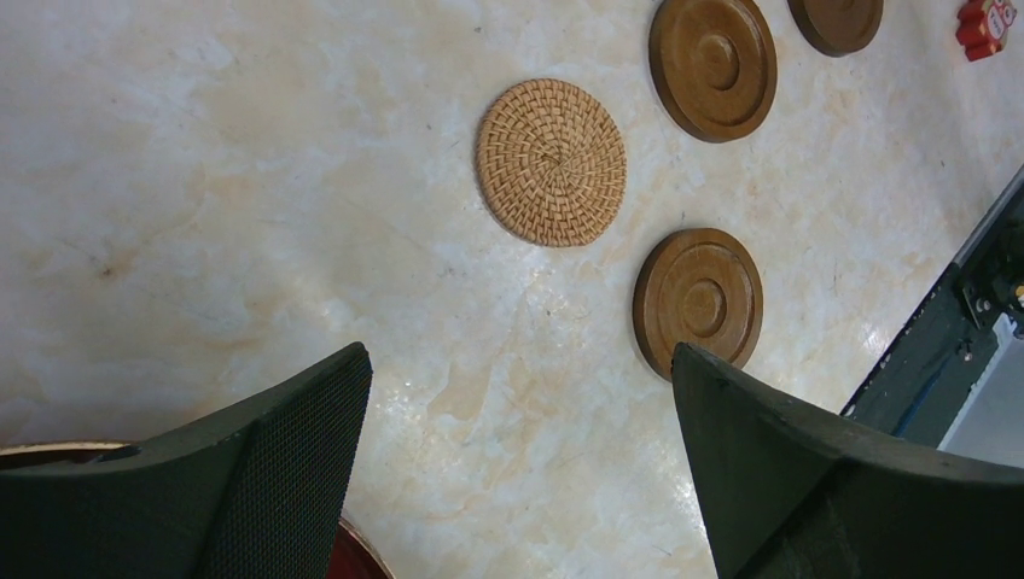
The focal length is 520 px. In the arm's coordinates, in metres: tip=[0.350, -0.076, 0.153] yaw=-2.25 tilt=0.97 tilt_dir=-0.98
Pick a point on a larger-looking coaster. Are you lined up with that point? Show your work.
Larger-looking coaster: pixel (698, 298)
Spot straight below the gripper: (415, 334)
Error right in the picture ≈ 0.192 m
Error up in the picture ≈ 0.020 m
Picture right, in the arm's axes = (cos(yaw), sin(yaw)) = (cos(-2.25), sin(-2.25)) = (-0.628, -0.778)
Picture up, in the arm's axes = (-sin(yaw), cos(yaw)) = (0.778, -0.628)
Move = error right · picture right + error up · picture up = 0.192 · (-0.628, -0.778) + 0.020 · (0.778, -0.628) = (-0.105, -0.162) m
Goal = tip + move = (0.350, -0.076) + (-0.105, -0.162) = (0.245, -0.238) m
Length of the move = √((-0.105)² + (-0.162)²) = 0.193 m
Lined up (within 0.02 m)? 0.193 ≥ 0.02, so no
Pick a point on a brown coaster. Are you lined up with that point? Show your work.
Brown coaster: pixel (548, 145)
Spot straight below the gripper: (415, 334)
Error right in the picture ≈ 0.075 m
Error up in the picture ≈ 0.108 m
Picture right, in the arm's axes = (cos(yaw), sin(yaw)) = (cos(-2.25), sin(-2.25)) = (-0.628, -0.778)
Picture up, in the arm's axes = (-sin(yaw), cos(yaw)) = (0.778, -0.628)
Move = error right · picture right + error up · picture up = 0.075 · (-0.628, -0.778) + 0.108 · (0.778, -0.628) = (0.037, -0.126) m
Goal = tip + move = (0.350, -0.076) + (0.037, -0.126) = (0.387, -0.202) m
Length of the move = √(0.037² + (-0.126)²) = 0.131 m
Lined up (within 0.02 m)? 0.131 ≥ 0.02, so no
